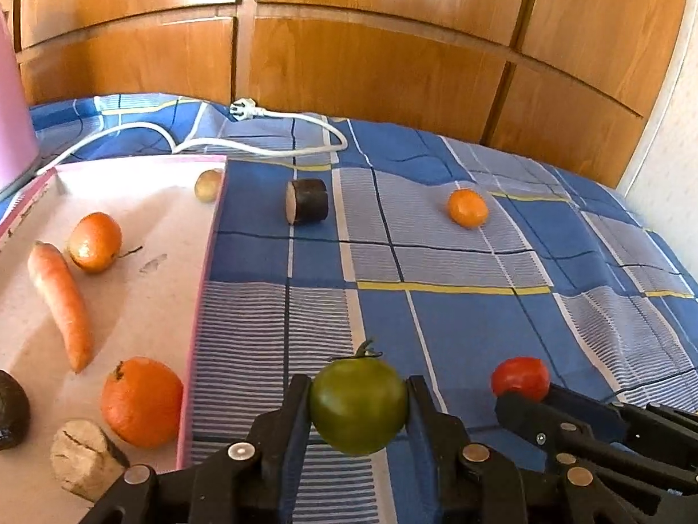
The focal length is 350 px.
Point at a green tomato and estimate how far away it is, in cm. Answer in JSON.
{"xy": [357, 398], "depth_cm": 10.3}
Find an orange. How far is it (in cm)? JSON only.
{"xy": [141, 395], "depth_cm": 11.4}
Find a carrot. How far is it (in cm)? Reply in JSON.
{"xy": [55, 279], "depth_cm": 15.1}
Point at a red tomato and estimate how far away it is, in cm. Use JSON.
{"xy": [523, 374], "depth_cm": 15.6}
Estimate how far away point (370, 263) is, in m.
0.252
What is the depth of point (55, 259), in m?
0.158
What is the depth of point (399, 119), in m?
0.469
